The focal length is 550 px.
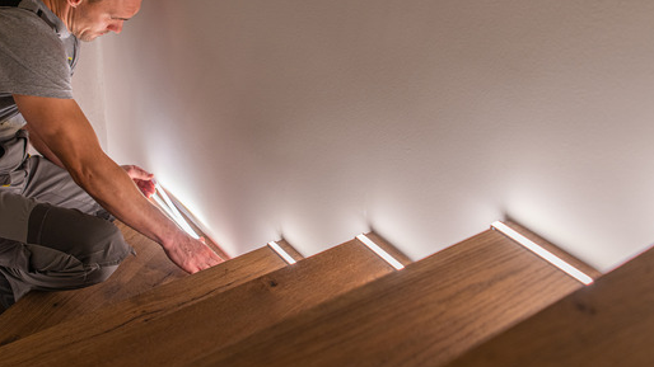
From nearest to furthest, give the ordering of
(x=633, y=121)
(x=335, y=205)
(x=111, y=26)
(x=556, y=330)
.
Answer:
1. (x=556, y=330)
2. (x=633, y=121)
3. (x=335, y=205)
4. (x=111, y=26)

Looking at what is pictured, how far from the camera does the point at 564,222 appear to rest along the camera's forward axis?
1.07 meters

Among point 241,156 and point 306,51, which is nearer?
point 306,51

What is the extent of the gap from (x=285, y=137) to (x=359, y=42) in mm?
457

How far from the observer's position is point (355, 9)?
1.27 meters

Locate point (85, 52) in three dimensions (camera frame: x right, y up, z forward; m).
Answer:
(-1.11, 0.60, 2.54)

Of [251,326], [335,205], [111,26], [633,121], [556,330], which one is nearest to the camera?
[556,330]

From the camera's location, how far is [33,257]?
6.07 ft

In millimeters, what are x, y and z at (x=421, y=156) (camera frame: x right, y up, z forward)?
(215, 60, 1264)

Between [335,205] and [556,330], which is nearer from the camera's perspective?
[556,330]

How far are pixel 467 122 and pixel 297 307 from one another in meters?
0.62

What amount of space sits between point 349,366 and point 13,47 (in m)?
1.47

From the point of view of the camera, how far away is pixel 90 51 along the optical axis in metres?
2.57

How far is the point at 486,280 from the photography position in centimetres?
103

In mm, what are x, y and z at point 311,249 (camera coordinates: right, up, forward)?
(-52, -216, 1792)

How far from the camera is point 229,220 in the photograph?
221 cm

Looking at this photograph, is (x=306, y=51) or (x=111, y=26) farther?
(x=111, y=26)

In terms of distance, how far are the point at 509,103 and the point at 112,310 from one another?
3.62 feet

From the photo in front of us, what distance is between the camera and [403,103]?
4.09 feet

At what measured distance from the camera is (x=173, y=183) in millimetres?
2560

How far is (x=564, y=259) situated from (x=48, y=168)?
2.03m

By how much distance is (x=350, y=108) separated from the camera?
140cm

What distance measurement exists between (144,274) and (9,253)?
46 centimetres
